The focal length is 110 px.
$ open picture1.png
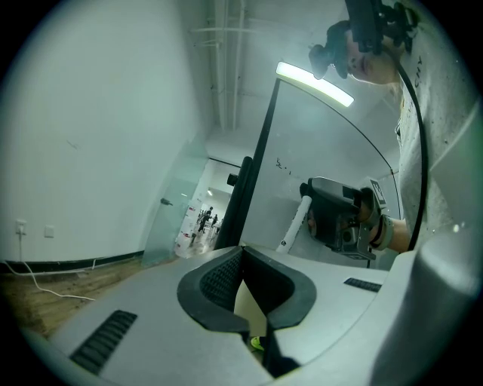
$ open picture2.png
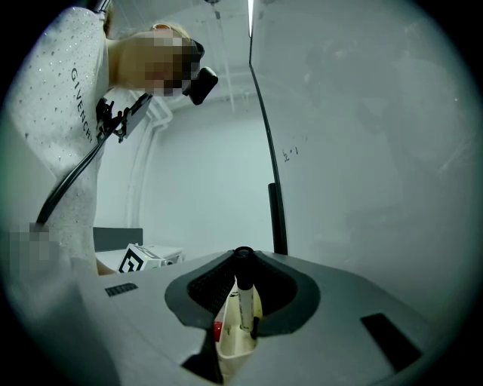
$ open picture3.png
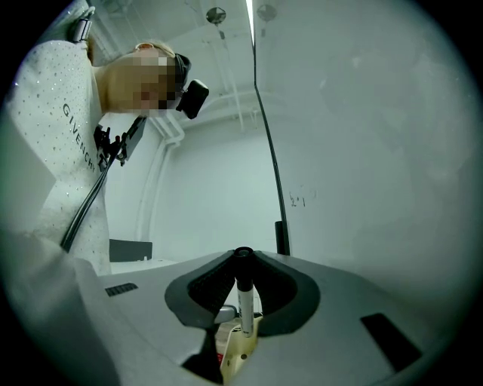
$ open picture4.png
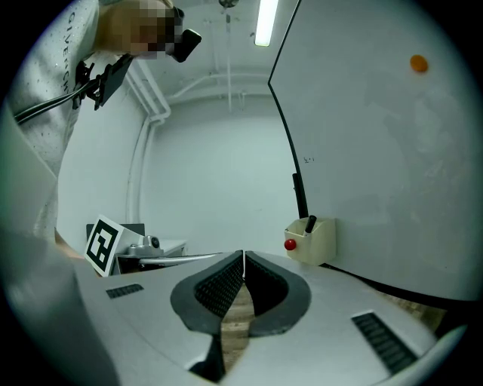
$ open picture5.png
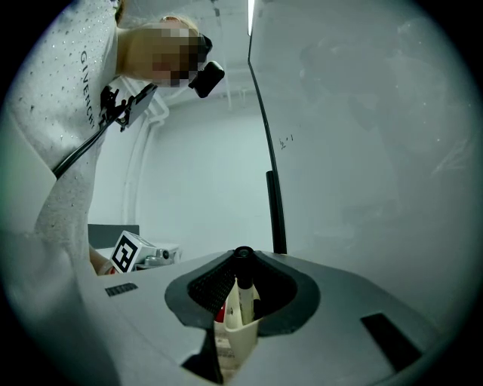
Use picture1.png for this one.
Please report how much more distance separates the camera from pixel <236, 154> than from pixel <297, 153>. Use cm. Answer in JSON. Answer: {"value_cm": 250.2}
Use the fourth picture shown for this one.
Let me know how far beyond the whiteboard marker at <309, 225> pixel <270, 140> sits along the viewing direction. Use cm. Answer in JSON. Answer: {"value_cm": 175.0}
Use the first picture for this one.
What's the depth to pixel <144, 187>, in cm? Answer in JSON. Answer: {"value_cm": 128.9}
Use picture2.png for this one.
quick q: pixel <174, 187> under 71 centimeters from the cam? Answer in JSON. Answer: {"value": false}
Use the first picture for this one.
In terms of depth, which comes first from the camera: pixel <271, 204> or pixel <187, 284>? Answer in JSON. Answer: {"value": "pixel <187, 284>"}
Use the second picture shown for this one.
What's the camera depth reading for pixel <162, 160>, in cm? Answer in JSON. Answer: {"value_cm": 182.2}
